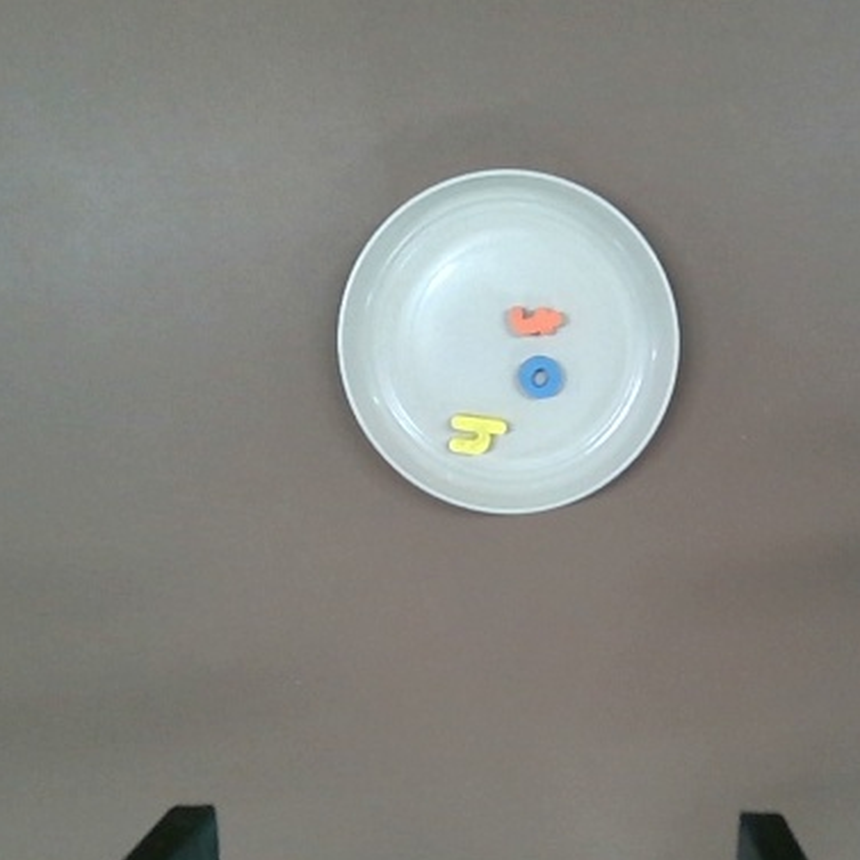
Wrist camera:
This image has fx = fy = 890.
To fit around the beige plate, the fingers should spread twenty centimetres.
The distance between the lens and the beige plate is fifty-two centimetres.
